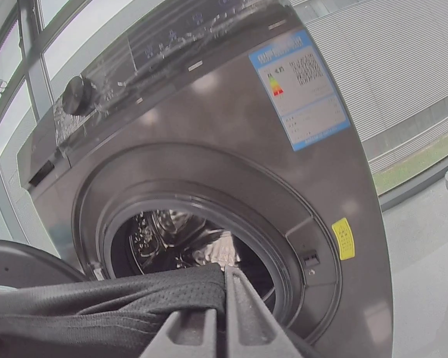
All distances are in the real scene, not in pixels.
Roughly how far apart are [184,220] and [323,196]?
1.572ft

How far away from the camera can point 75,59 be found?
3.516 feet

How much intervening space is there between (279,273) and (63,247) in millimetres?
429

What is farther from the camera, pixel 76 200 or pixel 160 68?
pixel 76 200

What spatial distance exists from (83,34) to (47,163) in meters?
1.398

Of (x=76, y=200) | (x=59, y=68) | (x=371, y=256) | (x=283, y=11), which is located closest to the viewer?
(x=283, y=11)

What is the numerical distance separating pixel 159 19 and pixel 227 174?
206 millimetres

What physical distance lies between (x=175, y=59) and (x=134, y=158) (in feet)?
0.454

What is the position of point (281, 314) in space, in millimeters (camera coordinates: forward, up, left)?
(268, -204, -87)

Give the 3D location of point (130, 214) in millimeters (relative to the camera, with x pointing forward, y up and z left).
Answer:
(277, -54, 136)

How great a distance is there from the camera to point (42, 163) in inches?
11.14

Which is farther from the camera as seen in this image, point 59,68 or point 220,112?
point 59,68

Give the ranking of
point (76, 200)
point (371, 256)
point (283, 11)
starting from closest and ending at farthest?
point (283, 11), point (371, 256), point (76, 200)

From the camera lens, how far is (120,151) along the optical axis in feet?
0.822

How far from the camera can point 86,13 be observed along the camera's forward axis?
0.959 metres

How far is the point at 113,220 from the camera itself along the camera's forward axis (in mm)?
289

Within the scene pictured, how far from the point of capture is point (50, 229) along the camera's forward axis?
1.142 ft

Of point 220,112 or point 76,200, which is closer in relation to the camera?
point 220,112

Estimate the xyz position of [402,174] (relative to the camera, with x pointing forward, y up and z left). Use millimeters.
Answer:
(890, 8, -977)

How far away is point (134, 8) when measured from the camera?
2.993ft

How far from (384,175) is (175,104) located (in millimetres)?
1150

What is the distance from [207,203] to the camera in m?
0.247

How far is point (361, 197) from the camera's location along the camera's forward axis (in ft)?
0.656
